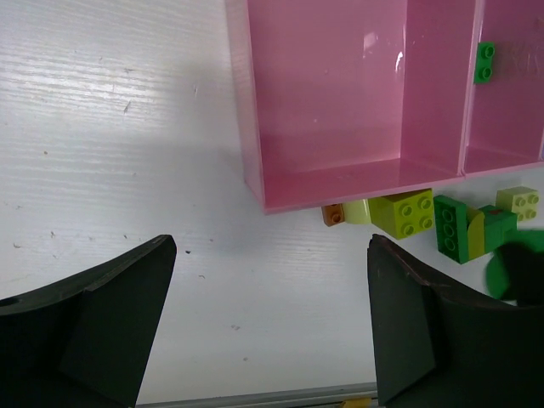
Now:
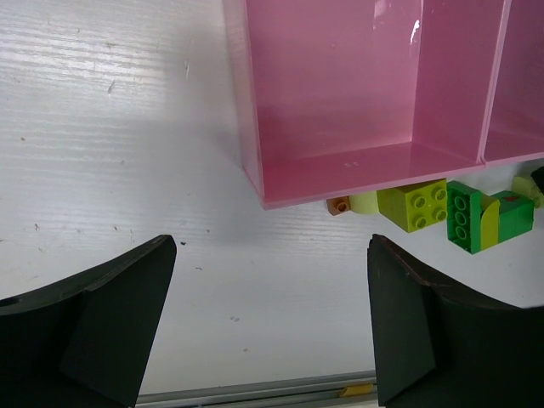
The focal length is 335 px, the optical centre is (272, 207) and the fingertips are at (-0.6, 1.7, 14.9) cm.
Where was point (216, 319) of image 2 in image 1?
[217, 327]
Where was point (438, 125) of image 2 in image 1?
[422, 142]
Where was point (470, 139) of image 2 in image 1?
[451, 154]
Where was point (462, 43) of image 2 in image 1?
[440, 70]
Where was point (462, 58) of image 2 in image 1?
[441, 83]
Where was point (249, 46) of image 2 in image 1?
[252, 73]
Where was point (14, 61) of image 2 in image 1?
[43, 84]
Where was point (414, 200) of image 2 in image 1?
[402, 209]
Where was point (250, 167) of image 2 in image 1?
[252, 179]
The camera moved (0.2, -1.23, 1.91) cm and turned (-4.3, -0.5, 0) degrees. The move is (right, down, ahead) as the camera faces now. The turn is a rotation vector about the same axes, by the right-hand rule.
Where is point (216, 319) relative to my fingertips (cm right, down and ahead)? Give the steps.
Match in image 1: (217, 327)
Lens distortion: small
Without the rotation = (217, 327) rotated by (4.3, 0.5, 0) degrees = (221, 299)
Disparity in y = 299 - 319 = -20 px
Pixels from centre = 299 - 207 = 92 px
Depth = (focal length × move down - pixels from centre × move ahead) / disparity = (335 × (-1.23) - 92 × 1.91) / (-20) = (-412.05 - 175.72) / (-20) = -587.77 / (-20) = 29.4 cm
Right of the camera = (x - centre x) × depth / focal length = (216 - 272) × 29.4 / 335 = -4.9 cm
Down from the camera = (y - centre y) × depth / focal length = (319 - 207) × 29.4 / 335 = 9.8 cm
Offset = (right, down, depth) - fingertips = (-4.9, 9.8, 29.4) - (-0.6, 1.7, 14.9) = (-4.3, 8.1, 14.5) cm
Would the fingertips close on that exact spot? no
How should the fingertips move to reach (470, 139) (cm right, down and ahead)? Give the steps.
Match in image 1: (451, 154)
Lens distortion: small
Without the rotation = (451, 154) rotated by (4.3, 0.5, 0) degrees = (457, 128)
Disparity in x = 457 - 470 = -13 px
Pixels from centre = 457 - 272 = 185 px
Depth = (focal length × move right - pixels from centre × move ahead) / disparity = (335 × 0.2 - 185 × 1.91) / (-13) = (67 - 353.35) / (-13) = -286.35 / (-13) = 22.0 cm
Right of the camera ≈ 13.2 cm
Down from the camera ≈ -4.5 cm
Offset = (right, down, depth) - fingertips = (13.2, -4.5, 22.0) - (-0.6, 1.7, 14.9) = (13.8, -6.2, 7.1) cm
Would the fingertips close on that exact spot? no
